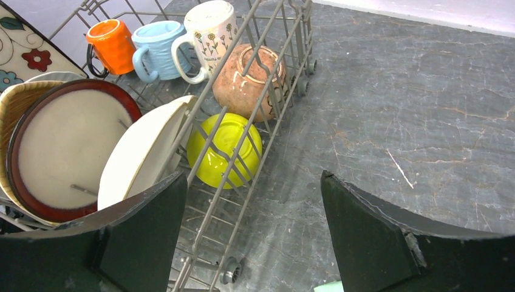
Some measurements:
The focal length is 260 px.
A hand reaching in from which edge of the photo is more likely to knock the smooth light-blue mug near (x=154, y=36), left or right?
Left

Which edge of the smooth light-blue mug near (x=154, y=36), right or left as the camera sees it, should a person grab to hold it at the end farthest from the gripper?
Left

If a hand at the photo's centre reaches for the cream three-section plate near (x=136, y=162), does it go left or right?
Left

